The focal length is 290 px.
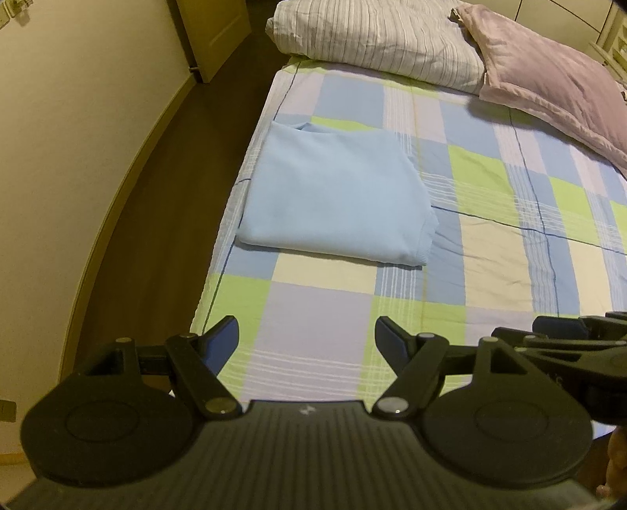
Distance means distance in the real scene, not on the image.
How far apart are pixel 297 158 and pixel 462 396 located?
0.47 m

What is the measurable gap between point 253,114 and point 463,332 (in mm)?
1519

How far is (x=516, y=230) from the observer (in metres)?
0.45

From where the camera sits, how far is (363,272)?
15.80 inches

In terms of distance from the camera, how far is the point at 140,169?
1.30 m

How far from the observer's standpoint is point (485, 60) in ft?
1.78

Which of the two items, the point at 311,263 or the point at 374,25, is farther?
the point at 374,25

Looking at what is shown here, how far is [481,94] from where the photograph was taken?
1.837 ft

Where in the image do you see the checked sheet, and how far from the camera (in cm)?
(491,243), 43.6 cm

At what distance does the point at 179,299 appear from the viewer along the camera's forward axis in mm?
1055

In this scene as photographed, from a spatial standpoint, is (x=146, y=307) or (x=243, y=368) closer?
(x=243, y=368)

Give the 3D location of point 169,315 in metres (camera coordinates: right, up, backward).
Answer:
(-0.554, -0.231, -1.027)

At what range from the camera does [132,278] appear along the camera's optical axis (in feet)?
3.55

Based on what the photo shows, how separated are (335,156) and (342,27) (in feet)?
1.16

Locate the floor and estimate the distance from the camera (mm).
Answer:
(168, 235), 1164 mm

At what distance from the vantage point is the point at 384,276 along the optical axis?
0.40 m

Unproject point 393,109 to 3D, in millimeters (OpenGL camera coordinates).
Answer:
(173, 312, -565)

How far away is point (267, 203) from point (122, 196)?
1155mm

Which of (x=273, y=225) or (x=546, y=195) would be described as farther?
(x=546, y=195)
